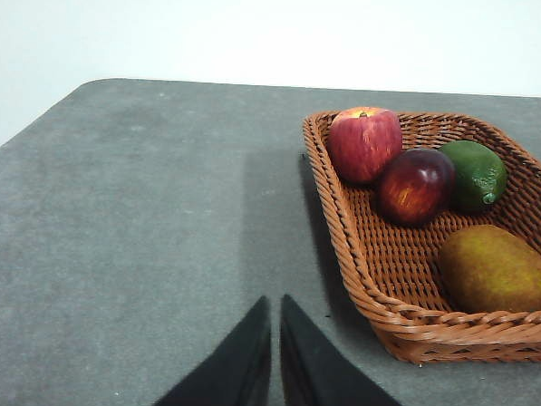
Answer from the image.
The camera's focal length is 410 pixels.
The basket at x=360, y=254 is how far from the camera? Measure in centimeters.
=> I'd say 22.9 centimeters.
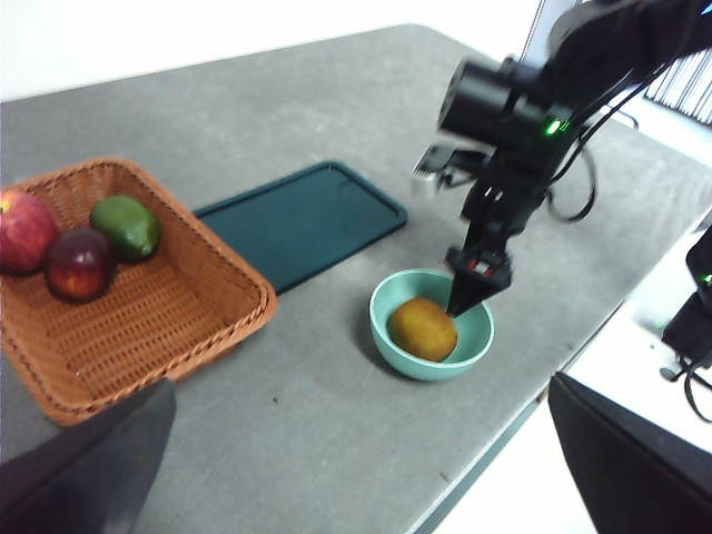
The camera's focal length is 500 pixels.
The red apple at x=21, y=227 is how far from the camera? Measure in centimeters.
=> I'd say 45.6 centimeters.
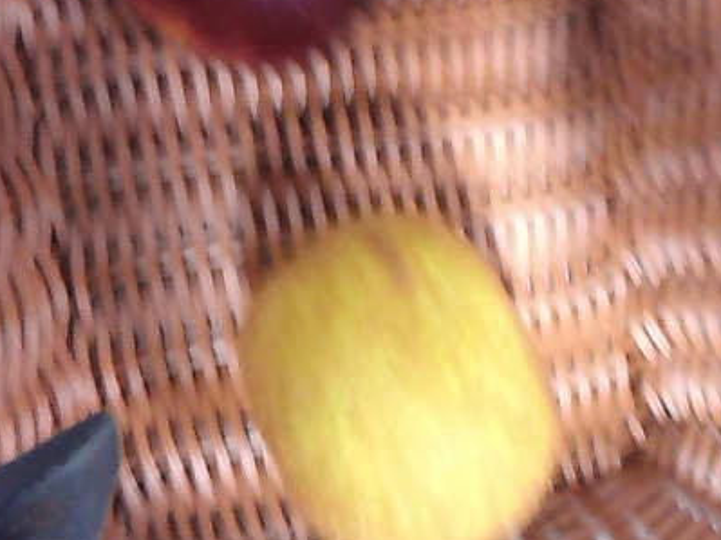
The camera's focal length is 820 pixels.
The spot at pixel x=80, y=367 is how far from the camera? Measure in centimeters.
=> I'd say 19.1 centimeters.
